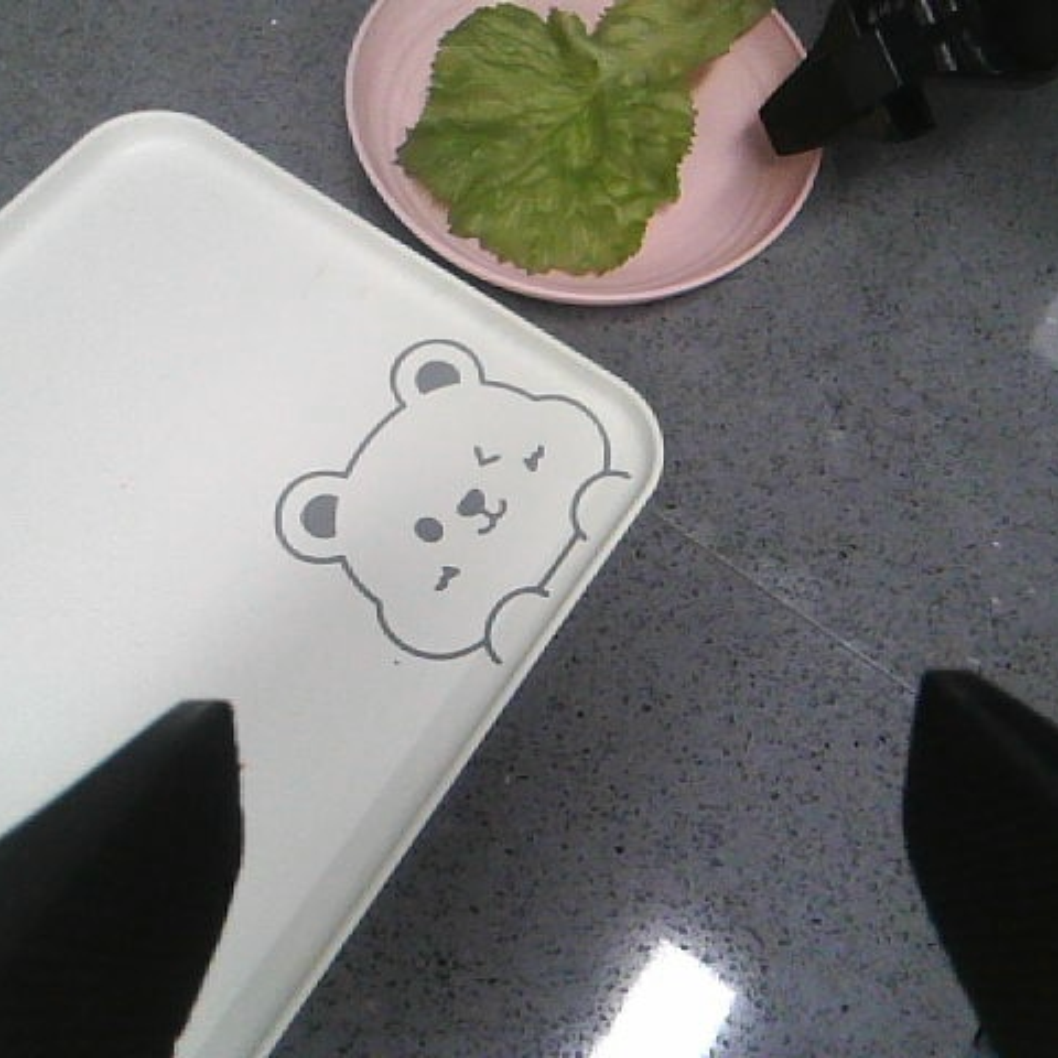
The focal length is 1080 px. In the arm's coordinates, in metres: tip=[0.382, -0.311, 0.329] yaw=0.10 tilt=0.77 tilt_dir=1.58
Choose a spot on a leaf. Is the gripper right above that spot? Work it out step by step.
Leaf: at (552, 137)
Spot straight below the gripper: (473, 866)
Gap right in the image ≈ 0.021 m
Gap up in the image ≈ 0.285 m
Image right, in the arm's axes = (cos(yaw), sin(yaw)) = (cos(0.10), sin(0.10)) = (0.995, 0.100)
Image up, in the arm's axes = (-sin(yaw), cos(yaw)) = (-0.100, 0.995)
Move = gap right * image right + gap up * image up = 0.021 * (0.995, 0.100) + 0.285 * (-0.100, 0.995) = (-0.008, 0.286) m
Goal = tip + move = (0.382, -0.311) + (-0.008, 0.286) = (0.374, -0.025) m
Distance to move = sqrt((-0.008)^2 + 0.286^2) = 0.286 m
Lined up (within 0.02 m)? 0.286 >= 0.02, so no
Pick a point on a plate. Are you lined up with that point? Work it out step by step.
Plate: at (741, 192)
Spot straight below the gripper: (473, 866)
Gap right in the image ≈ 0.103 m
Gap up in the image ≈ 0.271 m
Image right, in the arm's axes = (cos(yaw), sin(yaw)) = (cos(0.10), sin(0.10)) = (0.995, 0.100)
Image up, in the arm's axes = (-sin(yaw), cos(yaw)) = (-0.100, 0.995)
Move = gap right * image right + gap up * image up = 0.103 * (0.995, 0.100) + 0.271 * (-0.100, 0.995) = (0.075, 0.280) m
Goal = tip + move = (0.382, -0.311) + (0.075, 0.280) = (0.457, -0.031) m
Distance to move = sqrt(0.075^2 + 0.280^2) = 0.290 m
Lined up (within 0.02 m)? 0.290 >= 0.02, so no
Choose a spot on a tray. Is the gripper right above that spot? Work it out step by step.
Tray: at (219, 450)
Spot straight below the gripper: (473, 866)
Gap right in the image ≈ -0.099 m
Gap up in the image ≈ 0.143 m
Image right, in the arm's axes = (cos(yaw), sin(yaw)) = (cos(0.10), sin(0.10)) = (0.995, 0.100)
Image up, in the arm's axes = (-sin(yaw), cos(yaw)) = (-0.100, 0.995)
Move = gap right * image right + gap up * image up = -0.099 * (0.995, 0.100) + 0.143 * (-0.100, 0.995) = (-0.113, 0.132) m
Goal = tip + move = (0.382, -0.311) + (-0.113, 0.132) = (0.269, -0.179) m
Distance to move = sqrt((-0.113)^2 + 0.132^2) = 0.174 m
Lined up (within 0.02 m)? 0.174 >= 0.02, so no
